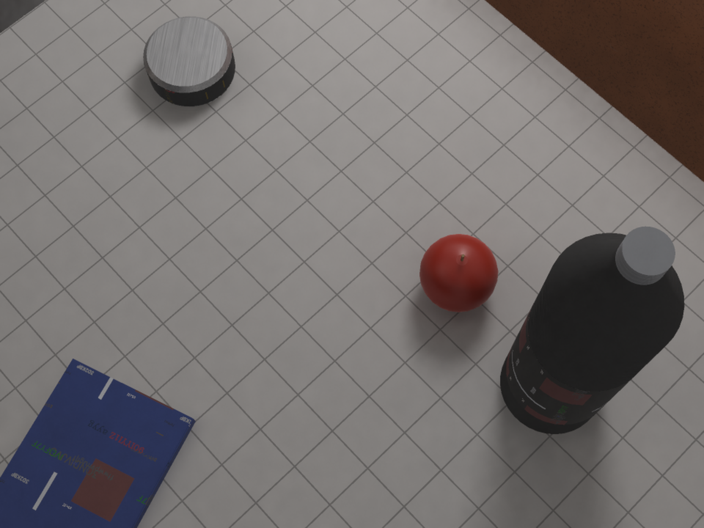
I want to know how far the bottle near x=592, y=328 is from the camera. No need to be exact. The depth is 0.60 m.
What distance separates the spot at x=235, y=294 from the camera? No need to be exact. Depth: 0.88 m.
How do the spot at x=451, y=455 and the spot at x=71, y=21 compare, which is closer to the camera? That's the spot at x=451, y=455.
